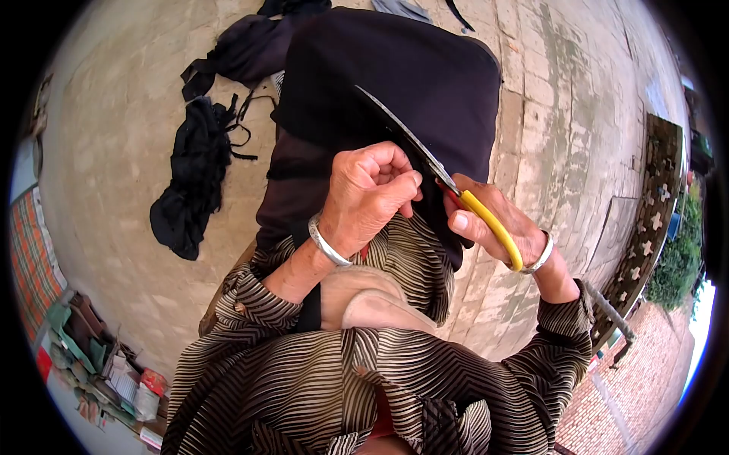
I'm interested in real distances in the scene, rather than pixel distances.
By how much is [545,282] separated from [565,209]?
1118mm

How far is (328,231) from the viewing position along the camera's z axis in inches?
7.64

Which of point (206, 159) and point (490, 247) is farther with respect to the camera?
point (206, 159)

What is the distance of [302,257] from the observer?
0.207 meters

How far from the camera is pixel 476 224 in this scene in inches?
6.62

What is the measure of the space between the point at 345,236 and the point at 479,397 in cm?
20.4

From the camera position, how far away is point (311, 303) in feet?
0.879

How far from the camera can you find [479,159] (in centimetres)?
26.8

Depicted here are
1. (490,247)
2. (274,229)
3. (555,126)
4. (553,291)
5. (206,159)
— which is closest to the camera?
(490,247)

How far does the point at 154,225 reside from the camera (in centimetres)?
67.8

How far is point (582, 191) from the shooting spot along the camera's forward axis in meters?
0.852

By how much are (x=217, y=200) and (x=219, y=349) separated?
2.040ft

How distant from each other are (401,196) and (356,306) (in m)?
0.141

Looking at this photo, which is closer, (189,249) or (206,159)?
(206,159)

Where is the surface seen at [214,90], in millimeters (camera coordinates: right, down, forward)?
(-490, -449, 536)

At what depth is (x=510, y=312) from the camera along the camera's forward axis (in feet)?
3.895

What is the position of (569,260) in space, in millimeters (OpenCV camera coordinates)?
(1349, 207, 1099)

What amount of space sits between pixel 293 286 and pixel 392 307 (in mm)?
129

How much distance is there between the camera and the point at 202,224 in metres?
0.710

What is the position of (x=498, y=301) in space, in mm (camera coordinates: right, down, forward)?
(740, 409, 1114)

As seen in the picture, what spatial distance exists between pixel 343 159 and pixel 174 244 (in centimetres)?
90.8

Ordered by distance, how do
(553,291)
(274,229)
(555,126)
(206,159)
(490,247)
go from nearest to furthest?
(490,247)
(553,291)
(274,229)
(206,159)
(555,126)

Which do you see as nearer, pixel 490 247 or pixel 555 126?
pixel 490 247
